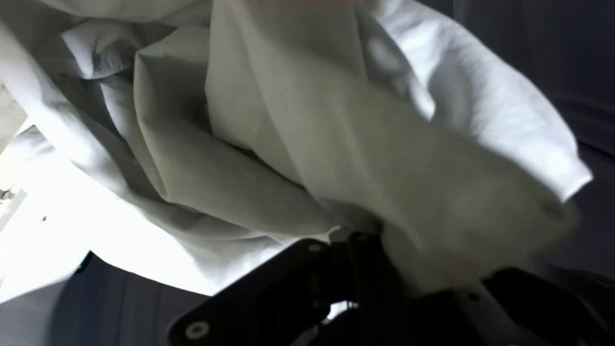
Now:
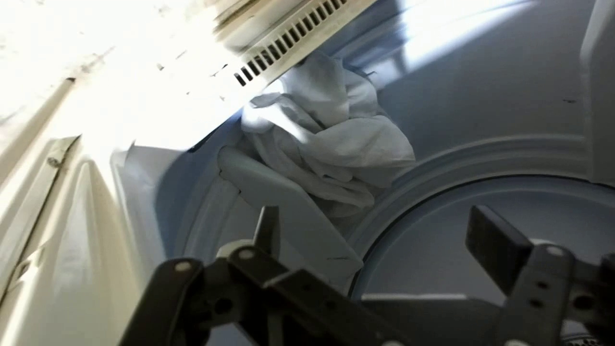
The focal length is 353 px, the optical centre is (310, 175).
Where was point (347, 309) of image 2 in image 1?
on the gripper
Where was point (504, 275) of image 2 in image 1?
on the gripper
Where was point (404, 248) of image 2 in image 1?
hidden
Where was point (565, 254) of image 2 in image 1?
on the gripper
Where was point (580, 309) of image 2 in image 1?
on the gripper
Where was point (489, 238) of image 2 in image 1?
on the gripper
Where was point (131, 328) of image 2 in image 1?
on the gripper
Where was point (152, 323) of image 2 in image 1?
on the gripper
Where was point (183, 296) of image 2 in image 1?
on the gripper
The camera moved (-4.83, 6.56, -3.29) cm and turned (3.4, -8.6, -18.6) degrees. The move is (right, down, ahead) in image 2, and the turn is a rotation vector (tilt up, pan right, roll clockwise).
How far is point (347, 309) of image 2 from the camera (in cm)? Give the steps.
Same point in image 1: it moves with the camera, so can't triangulate
Estimated depth ≈ 8.3 cm
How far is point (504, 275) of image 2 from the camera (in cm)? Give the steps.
Same point in image 1: it moves with the camera, so can't triangulate
Estimated depth ≈ 13.2 cm
